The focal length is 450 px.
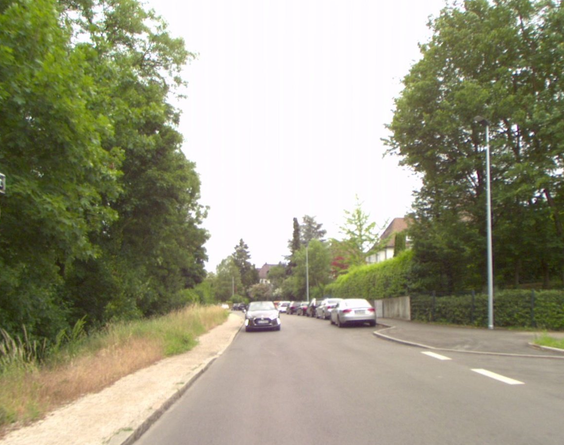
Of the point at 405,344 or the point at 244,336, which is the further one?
the point at 244,336

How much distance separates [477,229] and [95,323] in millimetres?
17956

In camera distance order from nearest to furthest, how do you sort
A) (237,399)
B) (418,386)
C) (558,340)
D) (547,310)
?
(237,399), (418,386), (558,340), (547,310)

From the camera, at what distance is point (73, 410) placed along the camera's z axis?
6088mm

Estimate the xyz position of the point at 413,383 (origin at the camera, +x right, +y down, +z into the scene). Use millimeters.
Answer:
(2486, 3038, 8124)

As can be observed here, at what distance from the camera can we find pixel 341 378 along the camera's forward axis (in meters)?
8.81

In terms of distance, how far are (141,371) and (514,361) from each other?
28.2 ft

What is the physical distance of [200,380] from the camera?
29.1ft

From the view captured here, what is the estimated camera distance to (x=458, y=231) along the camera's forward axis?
790 inches

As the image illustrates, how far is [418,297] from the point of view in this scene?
73.7 ft

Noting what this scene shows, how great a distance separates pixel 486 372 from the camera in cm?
892

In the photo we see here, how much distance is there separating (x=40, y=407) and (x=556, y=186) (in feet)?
61.8

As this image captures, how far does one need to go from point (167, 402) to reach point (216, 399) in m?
0.96

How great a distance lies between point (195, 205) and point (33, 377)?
2304cm

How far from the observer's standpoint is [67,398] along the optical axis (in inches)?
259

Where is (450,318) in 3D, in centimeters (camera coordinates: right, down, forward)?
(736, 422, 1933)

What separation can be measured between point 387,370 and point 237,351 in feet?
19.5

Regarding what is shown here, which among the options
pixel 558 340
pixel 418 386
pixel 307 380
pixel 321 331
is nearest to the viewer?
pixel 418 386

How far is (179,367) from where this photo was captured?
33.5ft

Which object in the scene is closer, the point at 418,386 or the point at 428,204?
the point at 418,386

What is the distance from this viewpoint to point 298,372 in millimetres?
9863

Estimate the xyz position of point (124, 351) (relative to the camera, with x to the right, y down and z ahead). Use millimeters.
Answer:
(-4072, 3313, 11056)
